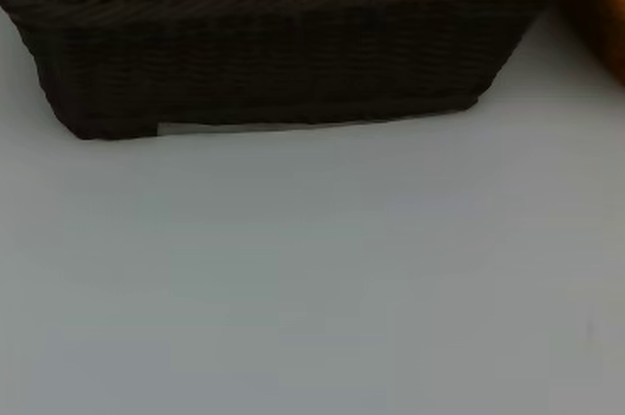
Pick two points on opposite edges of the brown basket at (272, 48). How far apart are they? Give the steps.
Real span ≈ 25.5 cm
Opposite edges: (0, 4), (546, 4)
Apparent span = 546 - 0 = 546 px
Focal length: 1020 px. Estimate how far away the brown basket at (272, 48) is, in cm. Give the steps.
Depth = focal length · real span / apparent span = 1020 · 25.5 / 546 = 47.6 cm
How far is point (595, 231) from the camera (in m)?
0.514
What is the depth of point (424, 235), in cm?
50.6
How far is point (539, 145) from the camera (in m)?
0.553
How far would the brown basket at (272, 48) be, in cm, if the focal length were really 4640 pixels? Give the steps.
Depth = focal length · real span / apparent span = 4640 · 25.5 / 546 = 216.7 cm
